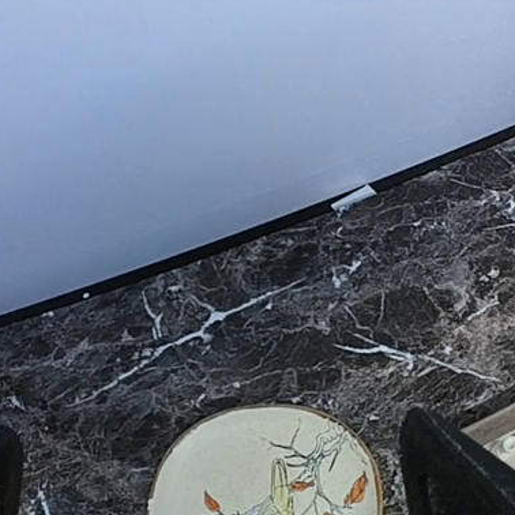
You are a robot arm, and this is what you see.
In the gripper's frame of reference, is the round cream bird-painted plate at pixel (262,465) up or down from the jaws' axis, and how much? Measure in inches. down: 10.7in
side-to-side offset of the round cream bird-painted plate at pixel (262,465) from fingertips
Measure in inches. right: 2.0in
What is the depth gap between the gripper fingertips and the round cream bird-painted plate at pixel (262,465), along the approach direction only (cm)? 17.5cm
